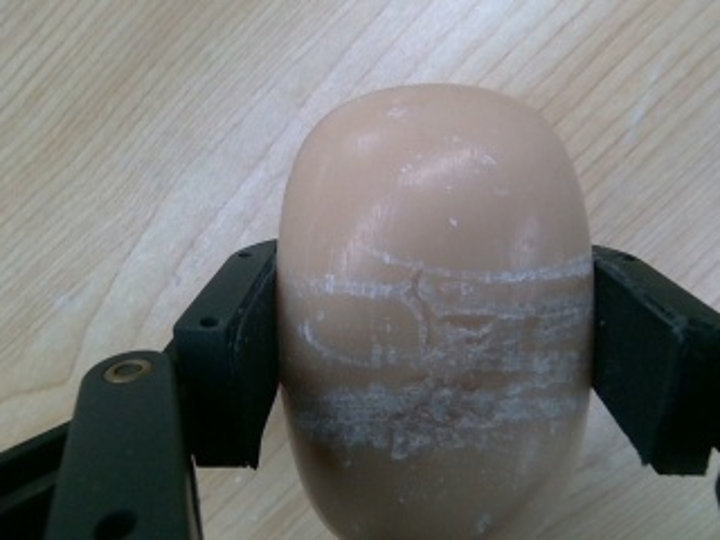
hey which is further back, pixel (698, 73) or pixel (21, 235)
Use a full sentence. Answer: Between pixel (698, 73) and pixel (21, 235), the more distant from the lens is pixel (21, 235).
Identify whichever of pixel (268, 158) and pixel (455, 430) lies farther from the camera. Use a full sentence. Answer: Of pixel (268, 158) and pixel (455, 430), the camera is farther from pixel (268, 158).
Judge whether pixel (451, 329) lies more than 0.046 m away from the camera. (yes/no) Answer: Yes.
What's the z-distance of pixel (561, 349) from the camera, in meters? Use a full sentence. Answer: The photo places pixel (561, 349) at a depth of 0.071 m.
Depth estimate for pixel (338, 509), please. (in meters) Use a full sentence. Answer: The camera is separated from pixel (338, 509) by 0.078 m.
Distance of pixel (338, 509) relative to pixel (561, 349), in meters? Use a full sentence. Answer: A straight line from pixel (561, 349) to pixel (338, 509) would be 0.043 m long.
